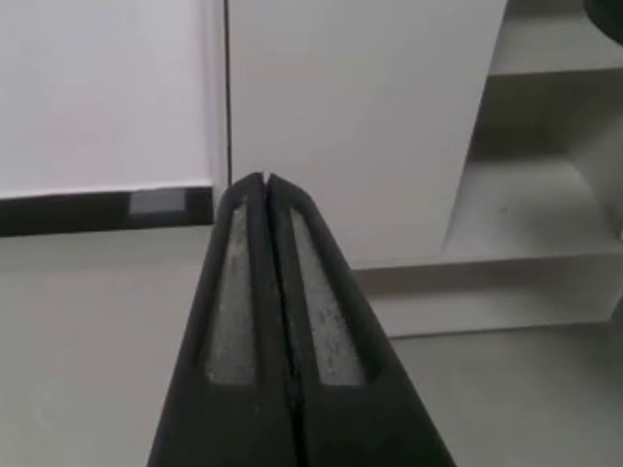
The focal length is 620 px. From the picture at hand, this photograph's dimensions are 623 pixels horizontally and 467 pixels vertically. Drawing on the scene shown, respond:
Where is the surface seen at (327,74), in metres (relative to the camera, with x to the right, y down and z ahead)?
(0.010, -0.121, 0.477)

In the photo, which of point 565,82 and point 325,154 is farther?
point 565,82

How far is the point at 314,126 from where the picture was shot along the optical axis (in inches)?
19.78

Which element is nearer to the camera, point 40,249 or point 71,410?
point 71,410

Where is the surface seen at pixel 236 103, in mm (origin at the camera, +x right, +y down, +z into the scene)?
(-60, -100, 473)

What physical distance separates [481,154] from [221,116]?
398mm

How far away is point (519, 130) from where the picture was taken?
31.67 inches

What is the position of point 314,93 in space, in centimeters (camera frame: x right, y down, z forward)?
(0.0, -10.8, 48.4)

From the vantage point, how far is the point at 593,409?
68.7 centimetres

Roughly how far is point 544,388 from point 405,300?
0.545 ft

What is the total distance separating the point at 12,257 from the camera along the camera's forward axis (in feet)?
2.360

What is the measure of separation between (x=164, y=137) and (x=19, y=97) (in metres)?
0.169

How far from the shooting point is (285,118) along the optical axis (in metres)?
0.492

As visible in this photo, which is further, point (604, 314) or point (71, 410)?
point (604, 314)

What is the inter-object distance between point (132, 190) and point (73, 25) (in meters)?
0.210

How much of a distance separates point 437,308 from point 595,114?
267 mm

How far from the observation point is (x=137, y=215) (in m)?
0.760

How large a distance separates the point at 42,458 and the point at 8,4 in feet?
1.497

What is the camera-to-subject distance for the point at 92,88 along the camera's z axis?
0.661 metres

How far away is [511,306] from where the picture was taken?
76.2 cm

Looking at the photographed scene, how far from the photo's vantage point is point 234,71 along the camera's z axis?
455 millimetres
